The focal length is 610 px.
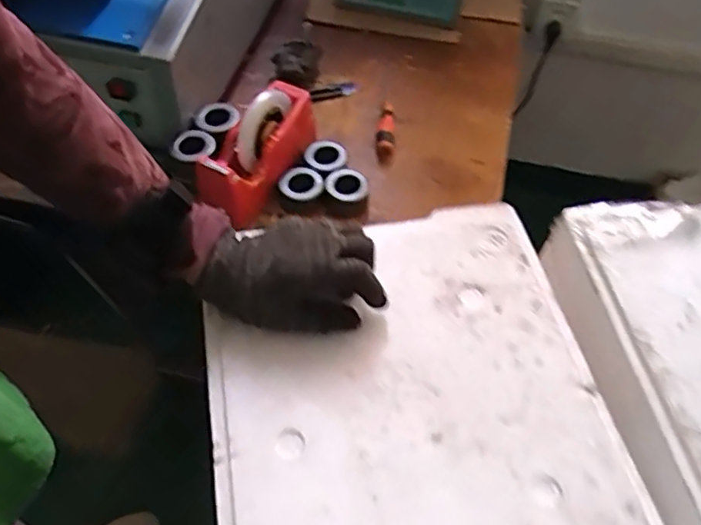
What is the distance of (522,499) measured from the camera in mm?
404

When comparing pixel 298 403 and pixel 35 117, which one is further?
pixel 298 403

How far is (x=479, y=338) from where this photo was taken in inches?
18.79

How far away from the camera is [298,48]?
0.961 meters

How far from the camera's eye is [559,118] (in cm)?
157.8

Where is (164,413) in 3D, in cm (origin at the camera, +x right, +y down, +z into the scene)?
(-40.5, 33.0, 133.3)

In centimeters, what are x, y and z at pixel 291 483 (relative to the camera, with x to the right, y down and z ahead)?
(-3.9, 14.6, 40.2)

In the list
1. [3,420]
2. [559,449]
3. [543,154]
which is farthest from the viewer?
[543,154]

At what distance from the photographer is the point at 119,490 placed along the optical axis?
1.280m

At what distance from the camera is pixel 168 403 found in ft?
4.392

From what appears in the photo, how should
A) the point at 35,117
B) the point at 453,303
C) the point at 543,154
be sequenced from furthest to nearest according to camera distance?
the point at 543,154
the point at 453,303
the point at 35,117

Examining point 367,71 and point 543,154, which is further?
point 543,154

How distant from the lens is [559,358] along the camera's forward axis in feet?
1.544

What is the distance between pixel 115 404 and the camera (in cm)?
134.9

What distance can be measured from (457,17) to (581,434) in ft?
2.856

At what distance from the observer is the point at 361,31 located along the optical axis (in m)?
1.096

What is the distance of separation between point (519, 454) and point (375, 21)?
2.933ft

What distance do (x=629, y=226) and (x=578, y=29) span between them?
925 mm

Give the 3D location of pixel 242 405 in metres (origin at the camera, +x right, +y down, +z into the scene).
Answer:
(-0.076, 0.101, 0.434)

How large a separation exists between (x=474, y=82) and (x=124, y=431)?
3.321 feet

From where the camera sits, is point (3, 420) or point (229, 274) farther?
point (3, 420)

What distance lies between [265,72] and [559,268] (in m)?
0.618

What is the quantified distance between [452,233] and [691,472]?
0.254m
